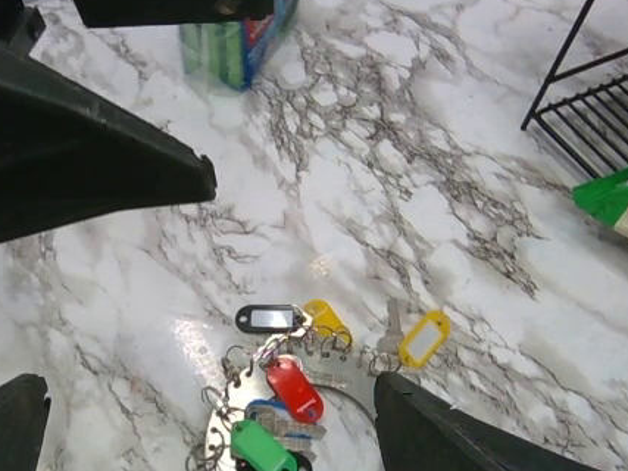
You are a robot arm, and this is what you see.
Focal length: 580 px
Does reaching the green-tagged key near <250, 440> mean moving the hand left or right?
right
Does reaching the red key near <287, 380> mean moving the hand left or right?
right
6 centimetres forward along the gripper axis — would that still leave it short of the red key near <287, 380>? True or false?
true
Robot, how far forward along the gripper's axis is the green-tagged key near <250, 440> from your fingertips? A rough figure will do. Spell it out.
nine centimetres
